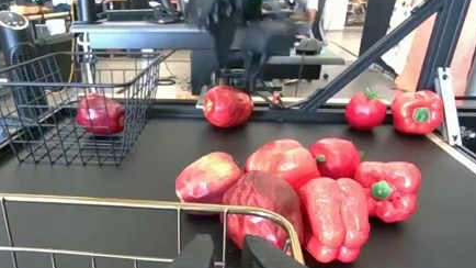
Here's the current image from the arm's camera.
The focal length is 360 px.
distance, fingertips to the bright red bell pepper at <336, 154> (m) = 0.333
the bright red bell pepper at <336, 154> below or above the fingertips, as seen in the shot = above
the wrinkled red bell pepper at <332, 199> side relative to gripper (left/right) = right
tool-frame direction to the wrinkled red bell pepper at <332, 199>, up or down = down
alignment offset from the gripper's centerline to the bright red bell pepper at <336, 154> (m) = 0.148 right; 0.047 down
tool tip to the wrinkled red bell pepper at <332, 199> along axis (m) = 0.211
